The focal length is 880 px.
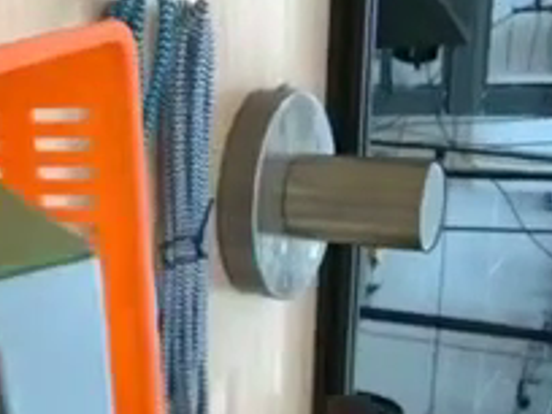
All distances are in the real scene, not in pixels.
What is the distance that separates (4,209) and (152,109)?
208 mm

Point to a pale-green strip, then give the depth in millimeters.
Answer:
(25, 385), 96 millimeters

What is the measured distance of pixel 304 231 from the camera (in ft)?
1.305

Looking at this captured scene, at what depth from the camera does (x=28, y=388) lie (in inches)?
3.80

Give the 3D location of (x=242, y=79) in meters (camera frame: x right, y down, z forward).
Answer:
(-0.018, -0.058, 0.416)

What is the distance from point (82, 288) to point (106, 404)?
1.5cm

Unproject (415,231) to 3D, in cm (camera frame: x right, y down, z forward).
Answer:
(5.4, 1.1, 38.1)

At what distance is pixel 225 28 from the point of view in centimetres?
39.3

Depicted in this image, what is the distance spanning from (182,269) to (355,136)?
18.5 cm

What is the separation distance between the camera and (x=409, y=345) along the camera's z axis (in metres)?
3.501

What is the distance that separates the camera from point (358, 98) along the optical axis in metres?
0.510

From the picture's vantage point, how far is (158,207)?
0.339 metres

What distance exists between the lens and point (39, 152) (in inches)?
8.57

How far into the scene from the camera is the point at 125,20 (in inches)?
12.02
